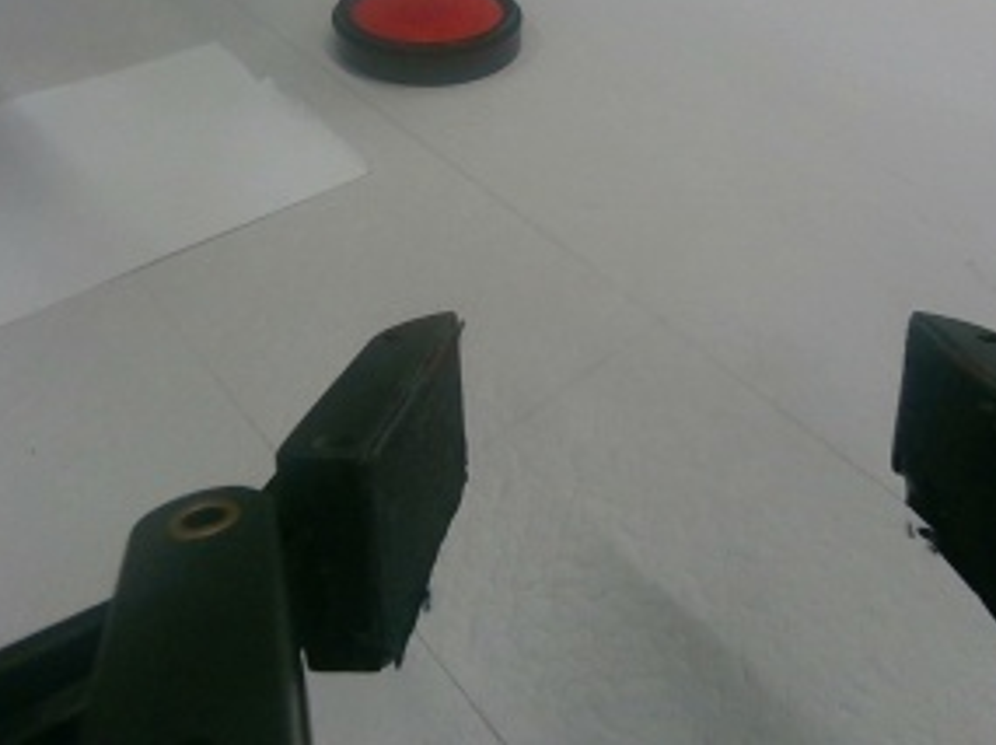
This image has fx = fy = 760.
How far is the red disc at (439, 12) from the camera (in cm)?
27.9
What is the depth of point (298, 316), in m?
0.19
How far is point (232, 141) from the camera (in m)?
0.23
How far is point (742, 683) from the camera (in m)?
0.14
